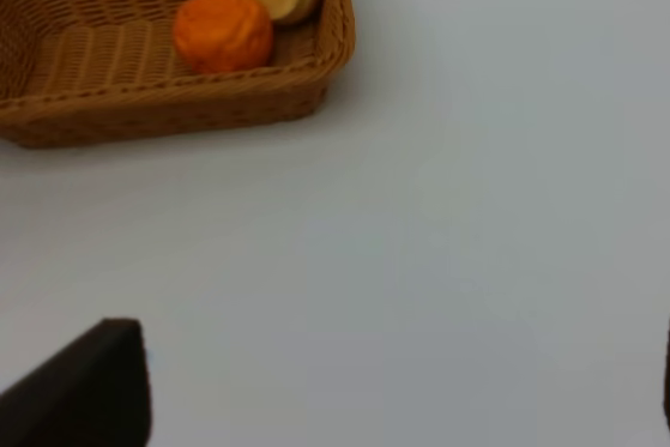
end effector tip to the fruit at 222,26 distance - 17.6 in
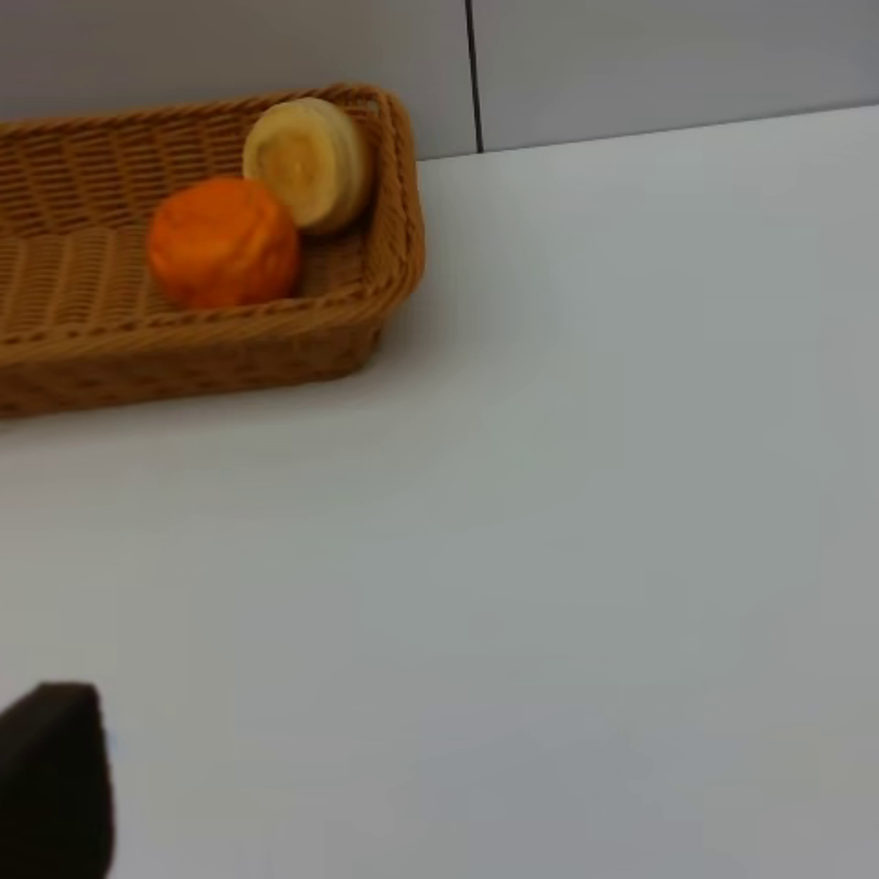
end effector tip to the orange at 222,238 distance - 17.6 in
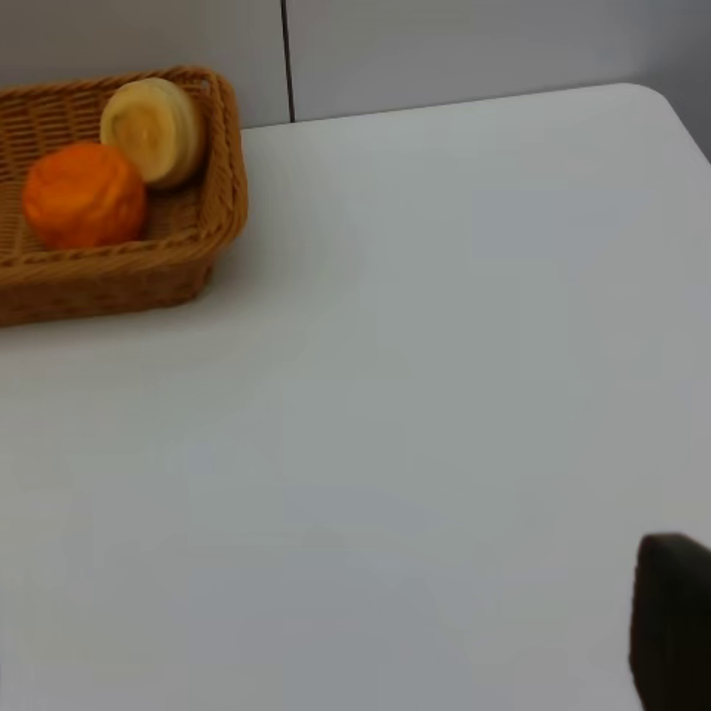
end effector tip to the orange at 83,193 distance - 17.5 in
